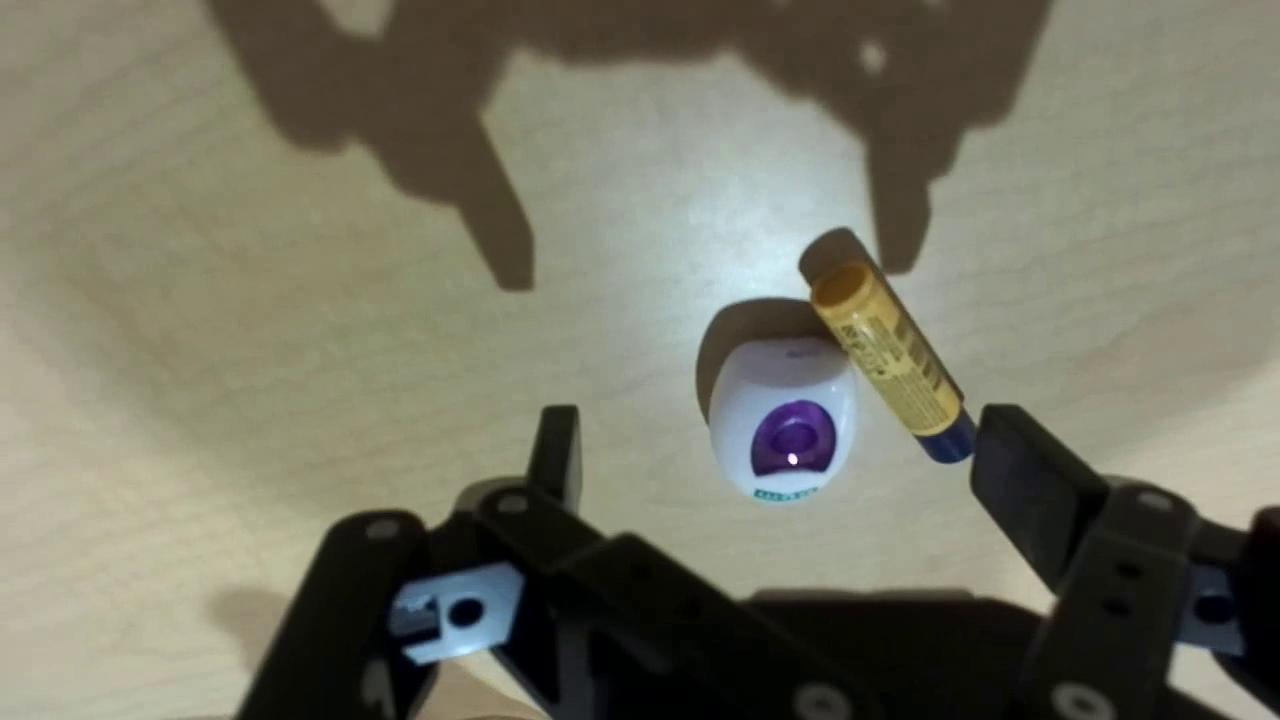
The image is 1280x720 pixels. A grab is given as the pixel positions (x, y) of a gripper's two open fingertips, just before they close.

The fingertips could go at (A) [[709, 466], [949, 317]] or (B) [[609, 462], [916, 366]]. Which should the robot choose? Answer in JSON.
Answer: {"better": "A", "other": "finger_hits_object"}

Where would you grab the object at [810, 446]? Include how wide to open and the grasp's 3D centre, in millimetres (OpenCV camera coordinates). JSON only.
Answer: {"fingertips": [[684, 461], [992, 352]], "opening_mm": 87, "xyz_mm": [51, 13, 200]}

